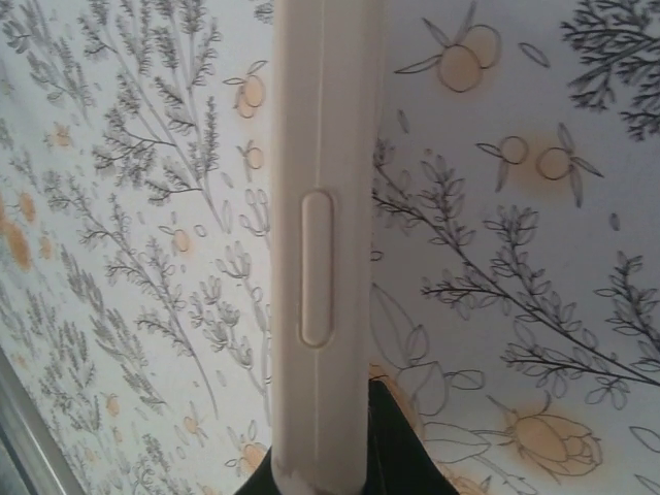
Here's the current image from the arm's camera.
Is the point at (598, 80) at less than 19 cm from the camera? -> Yes
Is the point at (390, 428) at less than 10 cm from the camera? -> Yes
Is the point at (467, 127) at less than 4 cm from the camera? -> No
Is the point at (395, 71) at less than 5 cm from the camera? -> No
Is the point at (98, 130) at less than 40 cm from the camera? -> Yes
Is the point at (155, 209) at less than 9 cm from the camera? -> No
